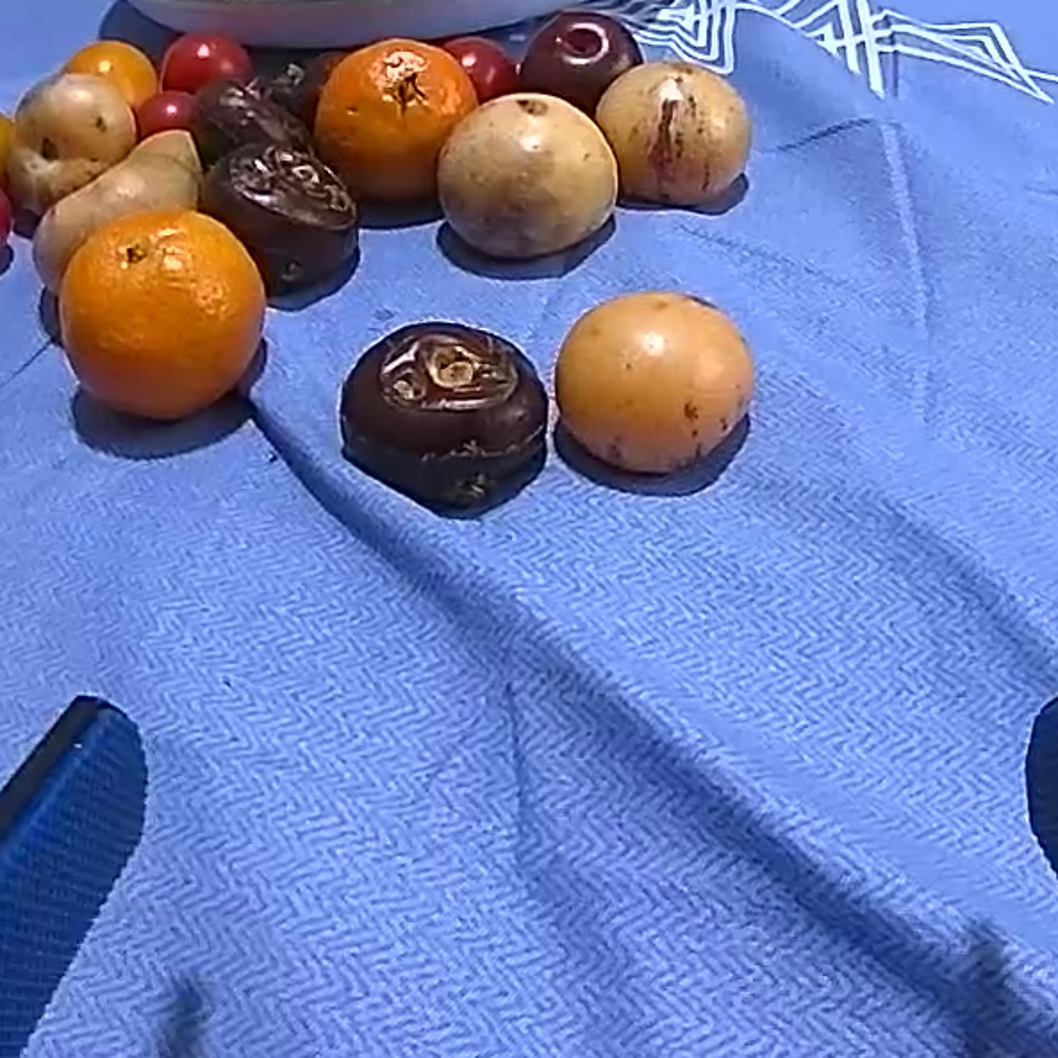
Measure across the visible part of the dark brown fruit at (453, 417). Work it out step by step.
Actual span: about 4.0 cm
Edges: (341, 417), (546, 417)
Span in the image = 546 - 341 = 205 px
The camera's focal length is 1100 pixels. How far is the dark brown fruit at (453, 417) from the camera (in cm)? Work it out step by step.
Distance from the camera = focal length * actual span / span in the image = 1100 * 4.0 / 205 = 21.5 cm
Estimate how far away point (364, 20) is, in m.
0.355
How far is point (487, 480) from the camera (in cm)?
21.3
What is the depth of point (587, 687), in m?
0.171
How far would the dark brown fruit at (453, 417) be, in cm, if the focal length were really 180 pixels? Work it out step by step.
Distance from the camera = focal length * actual span / span in the image = 180 * 4.0 / 205 = 3.5 cm
